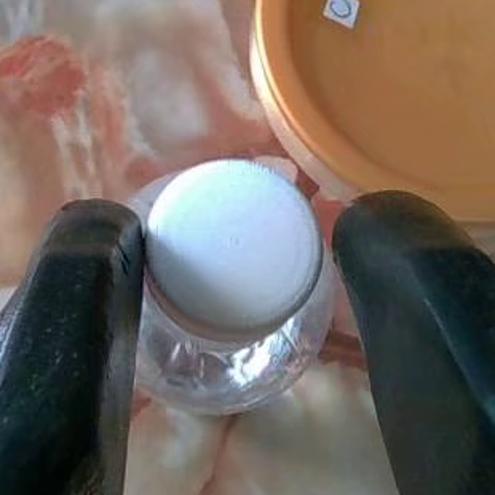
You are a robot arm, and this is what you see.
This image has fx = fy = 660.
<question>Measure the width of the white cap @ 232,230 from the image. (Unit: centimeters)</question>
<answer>2.6 cm</answer>
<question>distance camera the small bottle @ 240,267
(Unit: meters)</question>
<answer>0.097 m</answer>
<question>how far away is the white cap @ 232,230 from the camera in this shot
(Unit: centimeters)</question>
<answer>9.8 cm</answer>
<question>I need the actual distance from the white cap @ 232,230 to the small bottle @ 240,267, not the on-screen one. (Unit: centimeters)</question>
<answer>0.6 cm</answer>
